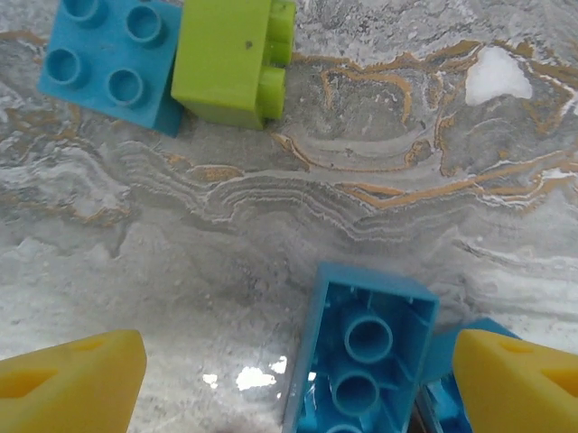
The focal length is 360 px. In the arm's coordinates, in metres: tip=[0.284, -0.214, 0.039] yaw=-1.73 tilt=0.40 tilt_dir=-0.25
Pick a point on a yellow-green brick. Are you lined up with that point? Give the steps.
Yellow-green brick: pixel (230, 59)
Going straight down, the gripper lands at: (296, 332)
Offset right in the image: about -0.015 m
Offset up in the image: about 0.072 m
Image right, in the arm's axes = (cos(yaw), sin(yaw)) = (cos(-1.73), sin(-1.73)) = (-0.159, -0.987)
Image up, in the arm's axes = (-sin(yaw), cos(yaw)) = (0.987, -0.159)
Move = offset right * image right + offset up * image up = -0.015 * (-0.159, -0.987) + 0.072 * (0.987, -0.159) = (0.073, 0.003) m
New position = tip + move = (0.284, -0.214) + (0.073, 0.003) = (0.357, -0.211) m
Distance to move = sqrt(0.073^2 + 0.003^2) = 0.073 m
Lined up (within 0.02 m)? 0.073 >= 0.02, so no
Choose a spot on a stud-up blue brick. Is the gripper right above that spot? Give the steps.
Stud-up blue brick: pixel (113, 59)
Going straight down, the gripper lands at: (296, 332)
Offset right in the image: about -0.047 m
Offset up in the image: about 0.077 m
Image right, in the arm's axes = (cos(yaw), sin(yaw)) = (cos(-1.73), sin(-1.73)) = (-0.159, -0.987)
Image up, in the arm's axes = (-sin(yaw), cos(yaw)) = (0.987, -0.159)
Move = offset right * image right + offset up * image up = -0.047 * (-0.159, -0.987) + 0.077 * (0.987, -0.159) = (0.083, 0.034) m
New position = tip + move = (0.284, -0.214) + (0.083, 0.034) = (0.367, -0.180) m
Distance to move = sqrt(0.083^2 + 0.034^2) = 0.090 m
Lined up (within 0.02 m)? 0.090 >= 0.02, so no
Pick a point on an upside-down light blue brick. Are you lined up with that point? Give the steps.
Upside-down light blue brick: pixel (367, 356)
Going straight down, the gripper lands at: (296, 332)
Offset right in the image: about 0.019 m
Offset up in the image: about -0.003 m
Image right, in the arm's axes = (cos(yaw), sin(yaw)) = (cos(-1.73), sin(-1.73)) = (-0.159, -0.987)
Image up, in the arm's axes = (-sin(yaw), cos(yaw)) = (0.987, -0.159)
Move = offset right * image right + offset up * image up = 0.019 * (-0.159, -0.987) + (-0.003) * (0.987, -0.159) = (-0.006, -0.018) m
New position = tip + move = (0.284, -0.214) + (-0.006, -0.018) = (0.278, -0.232) m
Distance to move = sqrt((-0.006)^2 + (-0.018)^2) = 0.019 m
Lined up (within 0.02 m)? 0.019 < 0.02, so yes
